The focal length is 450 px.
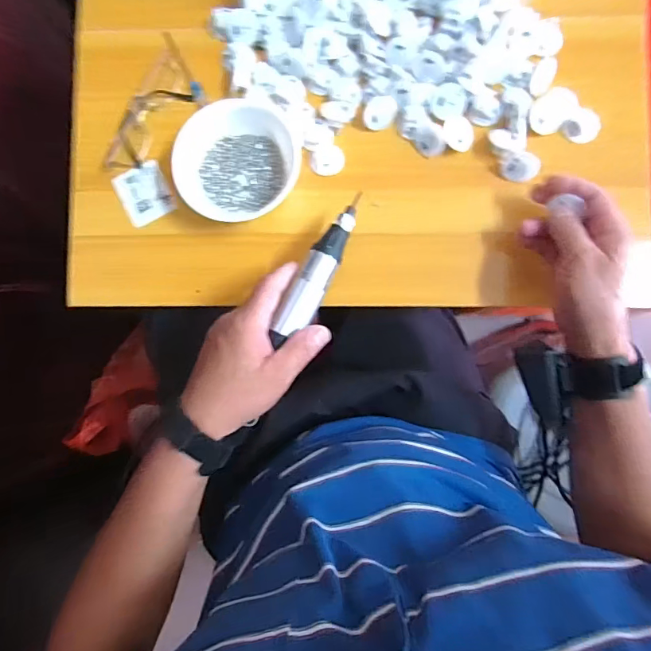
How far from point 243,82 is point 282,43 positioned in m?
0.059

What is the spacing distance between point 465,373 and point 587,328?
0.539 feet

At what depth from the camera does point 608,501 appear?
0.388 meters

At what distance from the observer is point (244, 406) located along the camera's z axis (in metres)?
0.348

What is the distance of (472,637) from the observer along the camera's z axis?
0.718ft

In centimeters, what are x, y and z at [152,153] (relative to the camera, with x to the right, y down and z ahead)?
(-18.2, -18.1, 47.4)

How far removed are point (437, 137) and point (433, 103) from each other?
37 mm

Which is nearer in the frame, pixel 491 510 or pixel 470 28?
pixel 491 510

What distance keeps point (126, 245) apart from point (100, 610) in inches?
12.81

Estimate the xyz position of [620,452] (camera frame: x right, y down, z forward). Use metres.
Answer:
(0.249, 0.107, 0.381)

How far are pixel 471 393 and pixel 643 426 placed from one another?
0.176 metres

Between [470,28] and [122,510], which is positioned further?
[470,28]

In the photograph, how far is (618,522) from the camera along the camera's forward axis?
0.381 metres

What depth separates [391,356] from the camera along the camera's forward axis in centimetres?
54.4

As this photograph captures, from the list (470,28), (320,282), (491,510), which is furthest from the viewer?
(470,28)

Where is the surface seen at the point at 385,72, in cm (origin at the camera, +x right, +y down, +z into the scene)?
(6.1, -25.5, 45.3)

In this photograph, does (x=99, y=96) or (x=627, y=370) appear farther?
(x=99, y=96)

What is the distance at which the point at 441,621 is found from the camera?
0.227 meters

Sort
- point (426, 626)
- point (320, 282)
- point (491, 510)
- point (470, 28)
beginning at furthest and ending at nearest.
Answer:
point (470, 28) > point (320, 282) > point (491, 510) > point (426, 626)

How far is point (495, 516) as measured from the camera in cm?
33.5

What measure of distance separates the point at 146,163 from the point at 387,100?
0.257 metres

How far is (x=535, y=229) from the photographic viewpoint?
16.39 inches

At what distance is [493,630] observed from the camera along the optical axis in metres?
0.222
